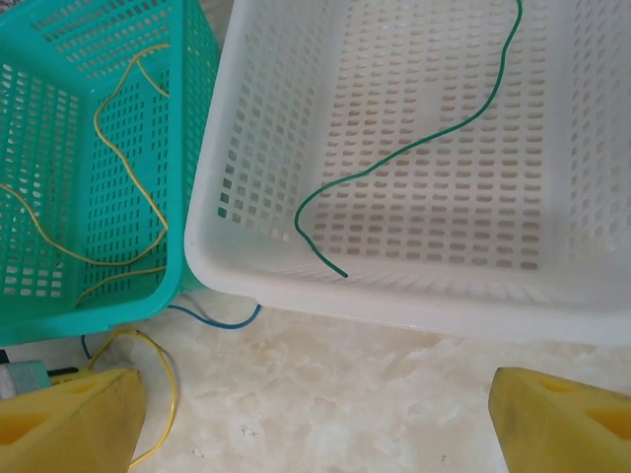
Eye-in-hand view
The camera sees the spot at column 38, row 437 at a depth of 6.2 centimetres.
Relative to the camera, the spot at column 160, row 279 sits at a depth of 38.2 centimetres.
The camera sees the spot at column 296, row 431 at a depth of 30.1 centimetres.
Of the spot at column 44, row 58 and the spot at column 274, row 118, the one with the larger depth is the spot at column 44, row 58.
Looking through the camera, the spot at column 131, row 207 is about 41.7 centimetres away.
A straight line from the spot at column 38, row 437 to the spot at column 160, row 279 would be 33.8 centimetres long.
